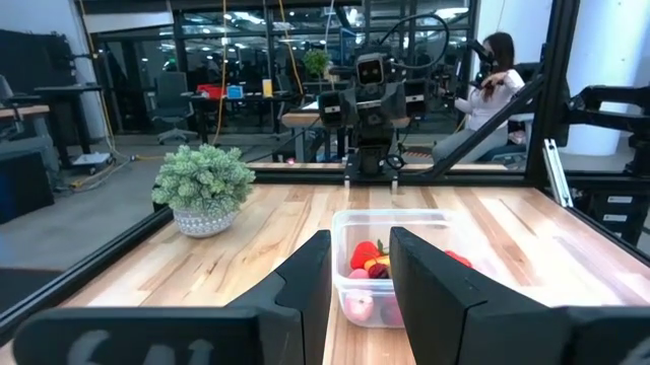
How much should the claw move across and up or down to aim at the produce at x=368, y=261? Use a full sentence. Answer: Lining the jaws up with the produce at x=368, y=261 requires a translation of 37 mm to the right and 165 mm down.
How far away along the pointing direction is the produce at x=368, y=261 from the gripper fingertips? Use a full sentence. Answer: The gripper's remaining advance to be level with the produce at x=368, y=261 is 245 mm.
